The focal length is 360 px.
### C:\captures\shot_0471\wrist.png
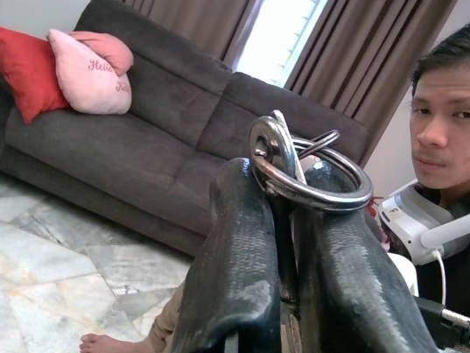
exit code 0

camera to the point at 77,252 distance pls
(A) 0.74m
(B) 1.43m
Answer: B
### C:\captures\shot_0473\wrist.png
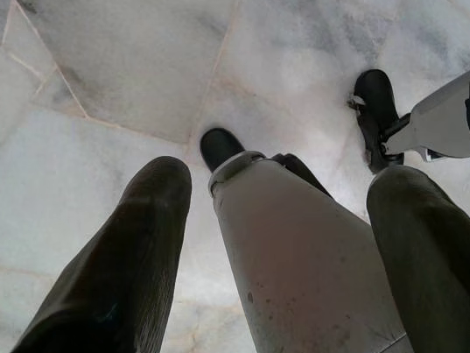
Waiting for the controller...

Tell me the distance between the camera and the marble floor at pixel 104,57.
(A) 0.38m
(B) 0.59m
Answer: B
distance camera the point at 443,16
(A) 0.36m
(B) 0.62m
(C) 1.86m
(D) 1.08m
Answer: B
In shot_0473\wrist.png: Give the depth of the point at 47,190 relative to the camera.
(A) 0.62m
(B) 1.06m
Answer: A
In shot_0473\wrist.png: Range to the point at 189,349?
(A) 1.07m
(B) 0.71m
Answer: B
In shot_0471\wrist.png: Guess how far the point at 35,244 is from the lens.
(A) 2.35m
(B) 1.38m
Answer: B
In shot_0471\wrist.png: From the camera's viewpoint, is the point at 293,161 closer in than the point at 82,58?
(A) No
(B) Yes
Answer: B
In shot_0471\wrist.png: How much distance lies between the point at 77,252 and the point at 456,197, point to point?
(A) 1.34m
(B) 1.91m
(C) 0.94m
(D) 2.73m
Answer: A
